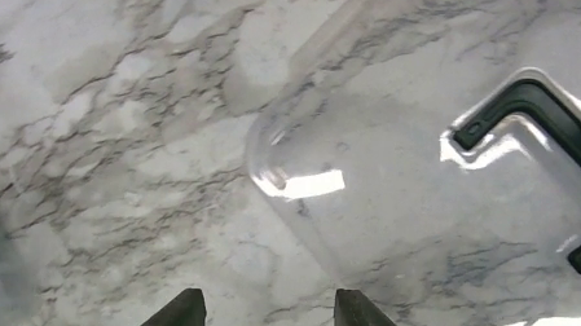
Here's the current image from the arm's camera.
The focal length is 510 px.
The black handle seen at [527, 97] sits 140 mm from the gripper's fingertips.
